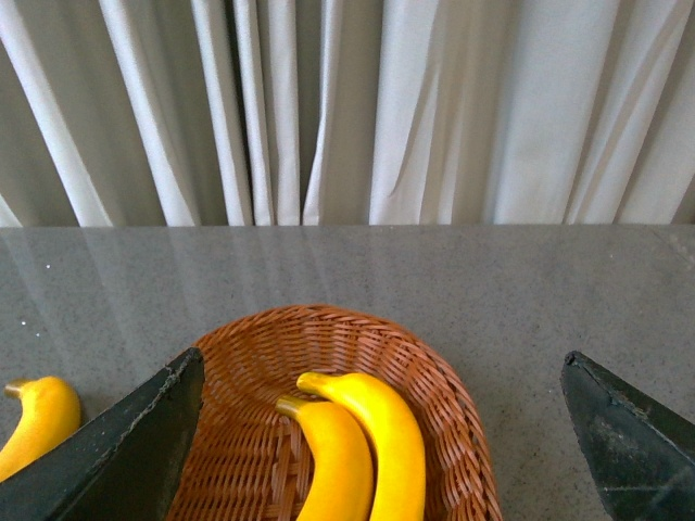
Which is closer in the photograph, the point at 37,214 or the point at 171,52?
the point at 171,52

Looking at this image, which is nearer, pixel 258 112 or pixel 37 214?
pixel 258 112

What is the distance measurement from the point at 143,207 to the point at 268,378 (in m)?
0.434

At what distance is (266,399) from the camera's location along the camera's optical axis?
14.43 inches

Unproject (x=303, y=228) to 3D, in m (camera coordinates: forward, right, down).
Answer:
(0.647, -0.066, -0.055)

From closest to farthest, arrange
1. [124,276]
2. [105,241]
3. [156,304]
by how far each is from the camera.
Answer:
[156,304] → [124,276] → [105,241]

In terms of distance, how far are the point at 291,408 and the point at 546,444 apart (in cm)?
20.5

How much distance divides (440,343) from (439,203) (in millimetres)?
262

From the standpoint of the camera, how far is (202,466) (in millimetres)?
318

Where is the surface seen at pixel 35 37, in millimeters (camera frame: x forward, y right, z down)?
(504, -368, -268)

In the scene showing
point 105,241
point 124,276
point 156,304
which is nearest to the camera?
point 156,304

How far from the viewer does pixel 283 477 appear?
0.309 metres

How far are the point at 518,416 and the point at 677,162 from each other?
0.456 metres

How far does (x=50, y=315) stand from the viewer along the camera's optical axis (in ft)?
1.583

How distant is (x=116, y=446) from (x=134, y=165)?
660 mm

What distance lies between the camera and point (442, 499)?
27.0 cm

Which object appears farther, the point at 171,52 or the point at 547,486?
the point at 171,52

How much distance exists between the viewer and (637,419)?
0.076 meters

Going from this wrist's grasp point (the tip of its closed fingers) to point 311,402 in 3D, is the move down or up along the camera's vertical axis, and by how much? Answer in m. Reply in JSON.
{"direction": "down", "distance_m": 0.089}

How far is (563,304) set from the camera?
487 mm

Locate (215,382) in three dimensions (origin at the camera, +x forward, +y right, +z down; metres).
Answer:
(0.351, -0.108, 0.095)

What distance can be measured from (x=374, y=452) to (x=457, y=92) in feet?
1.432

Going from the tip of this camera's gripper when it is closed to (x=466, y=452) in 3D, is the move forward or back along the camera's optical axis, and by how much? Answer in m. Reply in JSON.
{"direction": "forward", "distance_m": 0.169}

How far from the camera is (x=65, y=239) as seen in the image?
0.622m

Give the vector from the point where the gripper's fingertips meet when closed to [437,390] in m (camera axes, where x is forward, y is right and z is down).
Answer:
(0.219, 0.058, 0.070)

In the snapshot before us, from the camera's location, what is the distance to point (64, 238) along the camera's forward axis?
2.049ft

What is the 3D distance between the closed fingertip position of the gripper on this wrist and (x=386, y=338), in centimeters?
26.3
